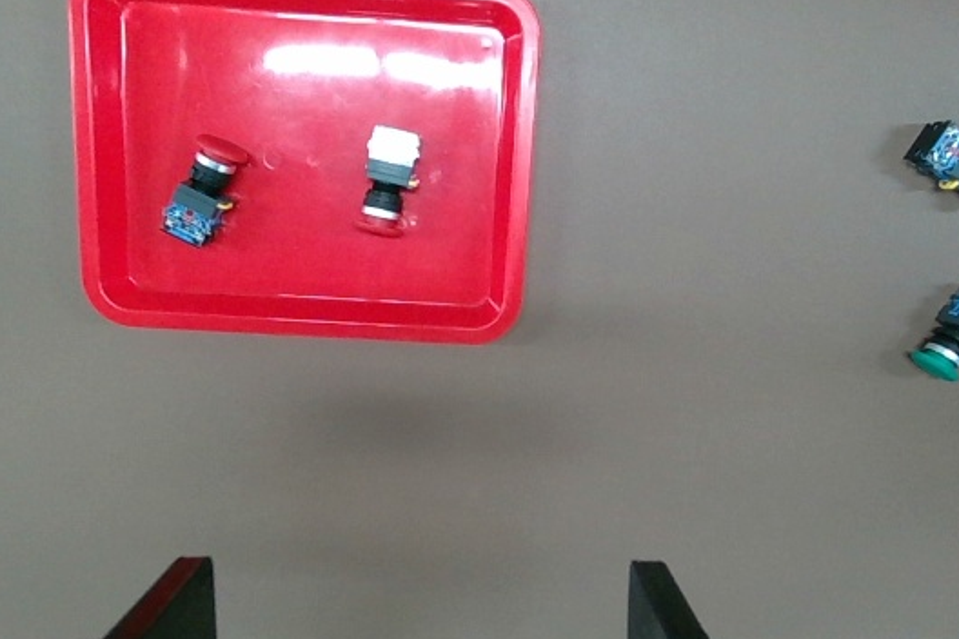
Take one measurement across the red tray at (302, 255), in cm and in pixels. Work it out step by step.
Actual span ~ 33.3 cm
Opposite edges: (75, 138), (531, 168)
Apparent span = sqrt((531 - 75)**2 + (168 - 138)**2) = 457 px
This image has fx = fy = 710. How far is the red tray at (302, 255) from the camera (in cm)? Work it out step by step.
Distance from the camera = focal length * actual span / apparent span = 710 * 33.3 / 457 = 51.7 cm
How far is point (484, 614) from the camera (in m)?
0.626
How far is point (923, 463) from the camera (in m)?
0.609
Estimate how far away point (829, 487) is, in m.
0.611
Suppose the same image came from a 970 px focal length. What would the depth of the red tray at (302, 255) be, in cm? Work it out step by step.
Distance from the camera = focal length * actual span / apparent span = 970 * 33.3 / 457 = 70.7 cm
